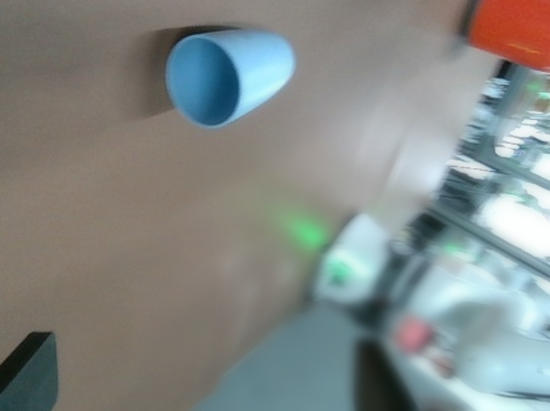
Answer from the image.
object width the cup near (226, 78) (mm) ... 70
